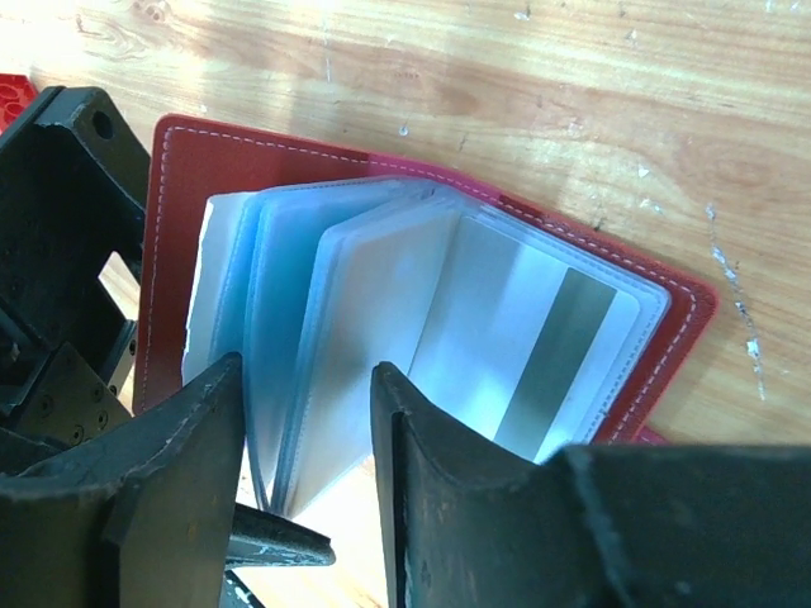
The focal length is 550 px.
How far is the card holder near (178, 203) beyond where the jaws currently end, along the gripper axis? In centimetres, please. 3.2 cm
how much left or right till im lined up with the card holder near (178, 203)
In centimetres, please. left by 3.5 cm
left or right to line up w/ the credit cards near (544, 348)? right
